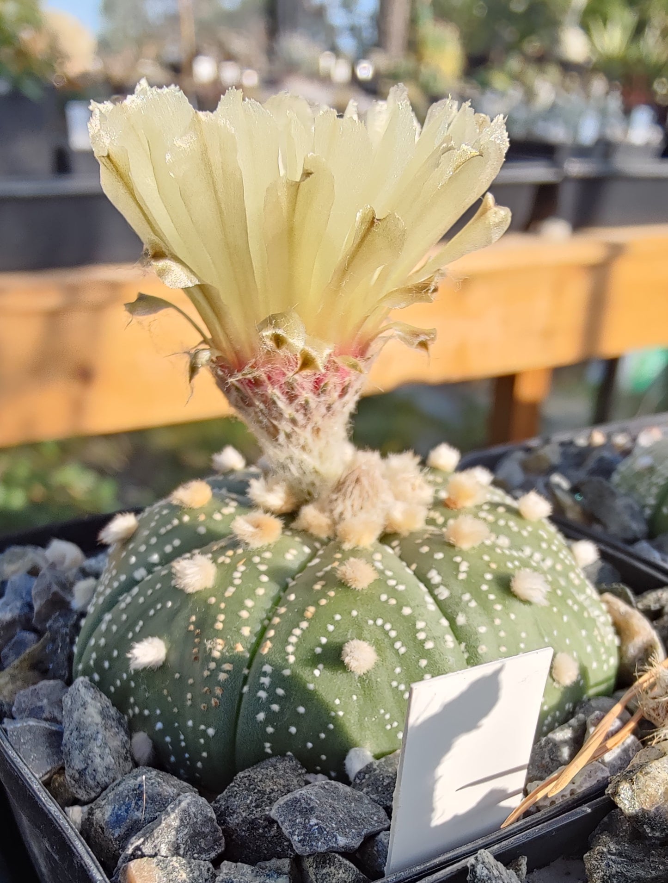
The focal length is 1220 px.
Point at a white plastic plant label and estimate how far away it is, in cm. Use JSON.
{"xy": [465, 755], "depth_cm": 17.4}
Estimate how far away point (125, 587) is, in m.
0.209
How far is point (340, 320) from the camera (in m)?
0.188
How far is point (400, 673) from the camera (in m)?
0.186
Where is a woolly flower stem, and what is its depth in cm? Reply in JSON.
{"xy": [297, 417], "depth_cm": 19.3}
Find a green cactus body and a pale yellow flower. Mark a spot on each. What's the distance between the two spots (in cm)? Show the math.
Green cactus body: pixel (313, 621), depth ≈ 18.7 cm
Pale yellow flower: pixel (298, 241), depth ≈ 17.6 cm
Offset in the image plane ≈ 5.6 cm
Depth offset = 18.7 - 17.6 = 1.1 cm
Straight-line distance = √(offset in the image plane² + depth offset²) = √(5.6² + 1.1²) = 5.7 cm
